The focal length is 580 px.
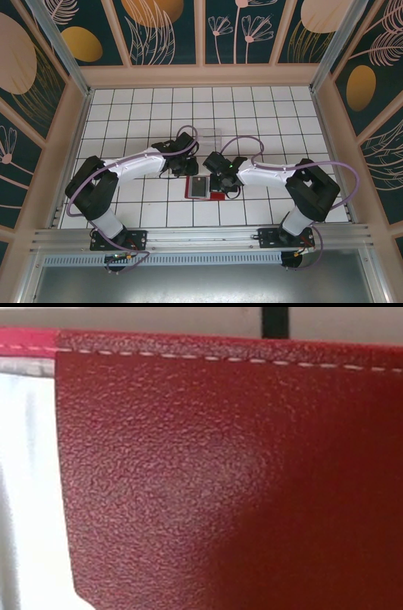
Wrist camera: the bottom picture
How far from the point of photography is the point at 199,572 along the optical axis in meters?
0.09

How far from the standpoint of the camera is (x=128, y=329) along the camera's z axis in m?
0.09

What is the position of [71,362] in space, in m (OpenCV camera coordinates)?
(-0.018, -0.013, 0.082)

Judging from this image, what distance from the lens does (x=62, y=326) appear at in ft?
0.29

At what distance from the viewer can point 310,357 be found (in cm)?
7.4

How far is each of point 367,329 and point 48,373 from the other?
0.04m

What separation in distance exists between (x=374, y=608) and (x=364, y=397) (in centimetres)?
3.0

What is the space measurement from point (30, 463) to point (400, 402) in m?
0.06

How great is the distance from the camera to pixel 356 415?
2.92 inches

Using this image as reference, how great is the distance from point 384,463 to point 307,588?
2.1 cm

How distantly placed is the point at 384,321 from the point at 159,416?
33mm

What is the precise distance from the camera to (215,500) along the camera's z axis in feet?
0.27

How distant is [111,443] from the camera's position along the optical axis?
0.276ft

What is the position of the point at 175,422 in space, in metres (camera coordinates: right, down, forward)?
(-0.003, -0.005, 0.081)

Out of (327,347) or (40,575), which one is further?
(40,575)

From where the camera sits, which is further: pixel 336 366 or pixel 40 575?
pixel 40 575

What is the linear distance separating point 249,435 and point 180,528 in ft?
0.06

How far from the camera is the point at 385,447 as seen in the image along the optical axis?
0.244 feet

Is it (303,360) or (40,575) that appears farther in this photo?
(40,575)

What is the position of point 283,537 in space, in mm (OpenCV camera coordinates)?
(12, 11, 81)

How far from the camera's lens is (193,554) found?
0.280ft
